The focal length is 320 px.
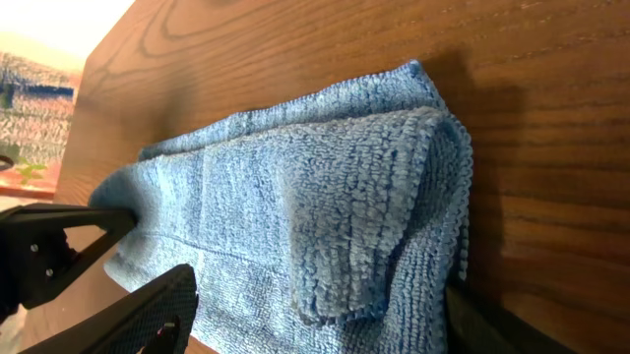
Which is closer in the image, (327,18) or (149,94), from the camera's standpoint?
(327,18)

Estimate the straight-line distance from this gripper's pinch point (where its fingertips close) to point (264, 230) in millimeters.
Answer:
53

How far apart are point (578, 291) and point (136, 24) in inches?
21.79

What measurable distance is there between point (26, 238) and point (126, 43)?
1.220 feet

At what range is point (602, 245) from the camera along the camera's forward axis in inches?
2.85

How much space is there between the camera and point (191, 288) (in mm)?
92

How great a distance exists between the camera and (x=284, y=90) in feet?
0.551

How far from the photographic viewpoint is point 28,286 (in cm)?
22.0

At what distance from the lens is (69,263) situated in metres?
0.241

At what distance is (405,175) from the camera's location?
85mm

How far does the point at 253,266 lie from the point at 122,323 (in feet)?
0.299

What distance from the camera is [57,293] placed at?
0.759 feet

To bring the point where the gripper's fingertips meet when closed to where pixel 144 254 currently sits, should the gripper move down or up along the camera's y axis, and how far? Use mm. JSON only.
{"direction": "down", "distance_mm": 25}

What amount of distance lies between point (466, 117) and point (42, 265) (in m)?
0.285

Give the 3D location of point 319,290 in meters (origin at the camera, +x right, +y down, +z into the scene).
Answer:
(0.002, 0.035, 0.098)

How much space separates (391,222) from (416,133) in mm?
25

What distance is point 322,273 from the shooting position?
0.322 feet

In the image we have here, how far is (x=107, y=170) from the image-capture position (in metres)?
0.424

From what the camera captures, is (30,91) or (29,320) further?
(30,91)

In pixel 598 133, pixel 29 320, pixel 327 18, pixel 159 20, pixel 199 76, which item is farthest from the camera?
pixel 29 320

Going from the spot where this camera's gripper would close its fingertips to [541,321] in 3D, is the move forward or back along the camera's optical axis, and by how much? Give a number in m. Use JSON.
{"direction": "back", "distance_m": 0.017}

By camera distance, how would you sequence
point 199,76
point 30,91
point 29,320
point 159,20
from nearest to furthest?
point 199,76 → point 159,20 → point 29,320 → point 30,91

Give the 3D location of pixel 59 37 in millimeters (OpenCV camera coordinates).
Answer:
(-655, -358, 820)

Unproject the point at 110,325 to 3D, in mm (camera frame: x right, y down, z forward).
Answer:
(-38, 28, 59)

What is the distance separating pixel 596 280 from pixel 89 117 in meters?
0.745

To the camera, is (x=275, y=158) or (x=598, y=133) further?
(x=275, y=158)

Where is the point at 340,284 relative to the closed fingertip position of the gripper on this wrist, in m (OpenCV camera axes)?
(0.008, -0.002, 0.000)
